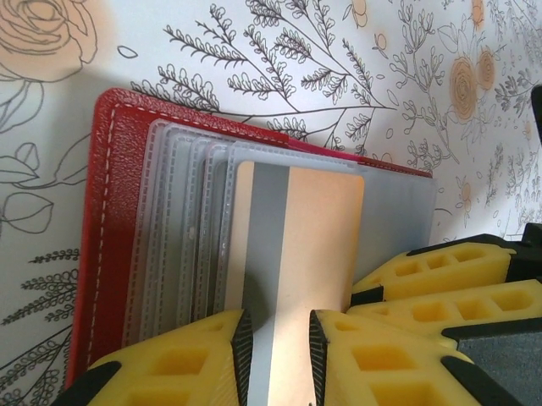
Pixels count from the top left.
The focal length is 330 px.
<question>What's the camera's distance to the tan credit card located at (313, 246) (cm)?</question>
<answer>Looks like 11.0 centimetres.</answer>
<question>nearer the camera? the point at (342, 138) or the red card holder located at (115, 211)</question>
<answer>The closer one is the red card holder located at (115, 211).</answer>
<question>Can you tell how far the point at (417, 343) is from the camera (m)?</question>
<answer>Maybe 0.068 metres.</answer>
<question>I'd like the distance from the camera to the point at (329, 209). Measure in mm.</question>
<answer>The camera is 113 millimetres from the point at (329, 209).</answer>
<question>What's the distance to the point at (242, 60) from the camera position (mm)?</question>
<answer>Roughly 105 millimetres.</answer>
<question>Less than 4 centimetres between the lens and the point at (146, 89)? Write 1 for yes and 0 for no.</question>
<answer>0</answer>
